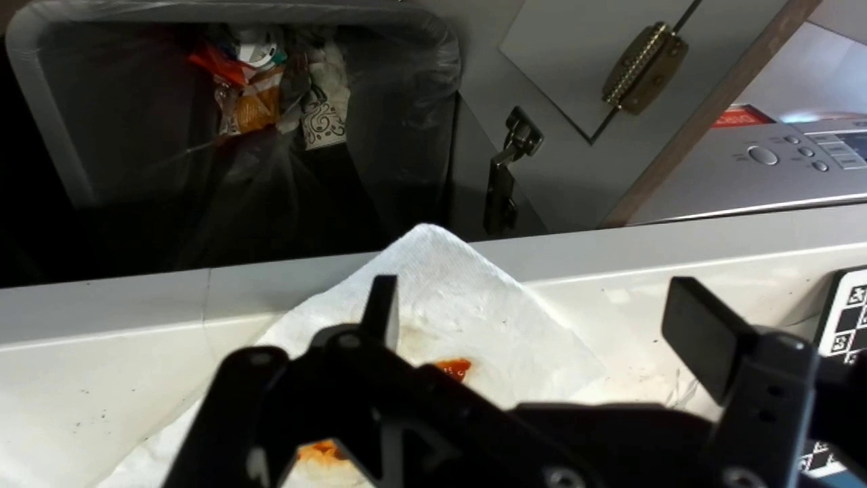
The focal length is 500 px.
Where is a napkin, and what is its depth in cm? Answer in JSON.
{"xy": [474, 319], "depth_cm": 27.8}
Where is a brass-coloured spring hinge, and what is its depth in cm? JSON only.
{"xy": [648, 63], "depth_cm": 30.7}
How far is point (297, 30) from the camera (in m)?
0.70
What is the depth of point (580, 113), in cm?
35.1
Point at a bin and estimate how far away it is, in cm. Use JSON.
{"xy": [187, 202], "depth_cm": 65.8}
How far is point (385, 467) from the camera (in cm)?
10.0
